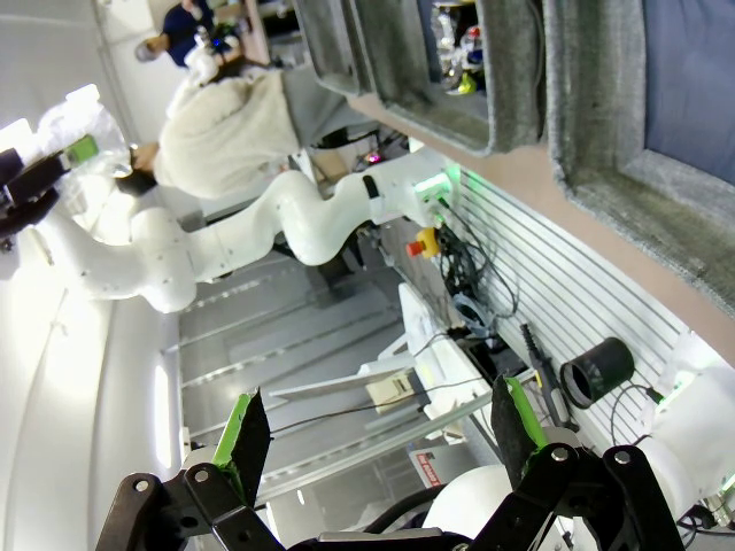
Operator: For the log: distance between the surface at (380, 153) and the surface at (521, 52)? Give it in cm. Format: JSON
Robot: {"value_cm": 248.5}
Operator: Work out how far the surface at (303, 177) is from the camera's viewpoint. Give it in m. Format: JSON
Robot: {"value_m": 0.925}
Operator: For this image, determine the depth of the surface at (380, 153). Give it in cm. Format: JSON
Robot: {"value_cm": 270.7}
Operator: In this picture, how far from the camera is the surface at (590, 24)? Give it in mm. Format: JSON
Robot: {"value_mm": 233}
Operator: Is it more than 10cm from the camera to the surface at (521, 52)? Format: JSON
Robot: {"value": true}
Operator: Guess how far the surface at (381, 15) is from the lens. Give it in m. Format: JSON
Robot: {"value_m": 0.507}
